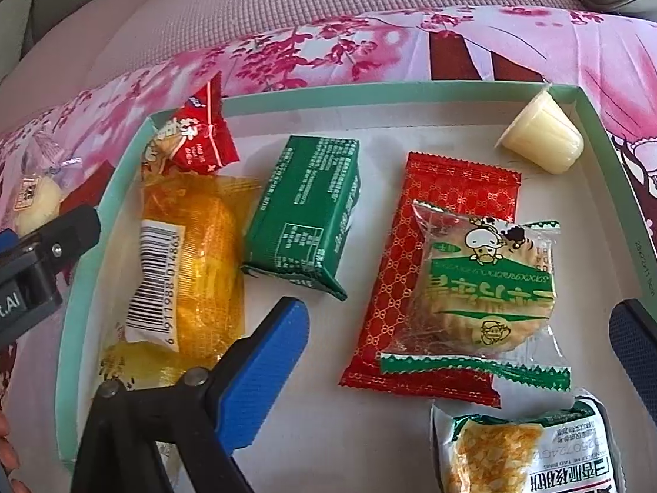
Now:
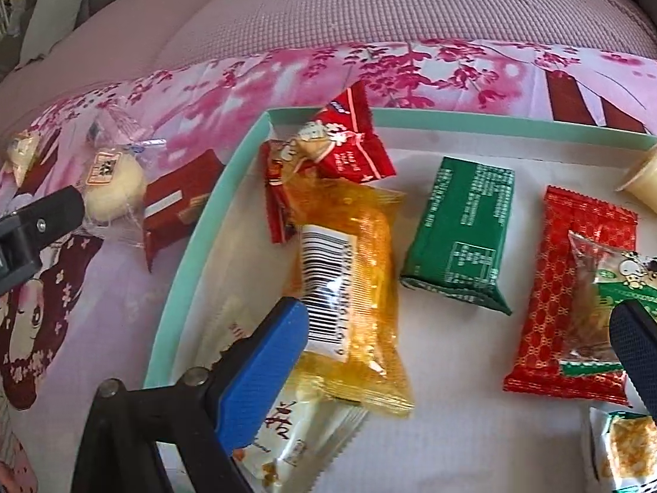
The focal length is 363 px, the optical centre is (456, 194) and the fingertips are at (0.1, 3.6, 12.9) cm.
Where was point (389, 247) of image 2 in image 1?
[229, 235]
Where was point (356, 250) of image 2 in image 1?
[183, 240]
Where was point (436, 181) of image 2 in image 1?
[278, 162]
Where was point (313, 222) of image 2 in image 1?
[148, 216]
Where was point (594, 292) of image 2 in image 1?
[427, 270]
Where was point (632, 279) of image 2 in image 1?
[482, 252]
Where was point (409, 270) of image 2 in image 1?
[246, 257]
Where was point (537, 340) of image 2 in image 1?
[377, 328]
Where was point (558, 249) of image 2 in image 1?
[409, 222]
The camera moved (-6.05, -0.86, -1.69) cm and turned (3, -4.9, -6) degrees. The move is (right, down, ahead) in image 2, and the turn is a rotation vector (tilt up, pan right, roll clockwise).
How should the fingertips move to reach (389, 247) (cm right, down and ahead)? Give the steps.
Match in image 1: (229, 235)
Lens distortion: too large to triangulate
Estimated depth: about 16.0 cm
Right of the camera = (x - centre x) * depth / focal length = (389 - 456) * 16.0 / 363 = -3.0 cm
Down from the camera = (y - centre y) * depth / focal length = (247 - 194) * 16.0 / 363 = 2.3 cm
Offset = (right, down, depth) - fingertips = (-3.0, 2.3, 16.0) - (0.1, 3.6, 12.9) = (-3.1, -1.3, 3.1) cm
If I closed now, would that point be between the fingertips? no
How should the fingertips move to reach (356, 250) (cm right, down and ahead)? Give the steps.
Match in image 1: (183, 240)
Lens distortion: too large to triangulate
Estimated depth: about 13.8 cm
Right of the camera = (x - centre x) * depth / focal length = (356 - 456) * 13.8 / 363 = -3.8 cm
Down from the camera = (y - centre y) * depth / focal length = (250 - 194) * 13.8 / 363 = 2.1 cm
Offset = (right, down, depth) - fingertips = (-3.8, 2.1, 13.8) - (0.1, 3.6, 12.9) = (-3.9, -1.5, 0.9) cm
If I closed now, would that point be between the fingertips? maybe
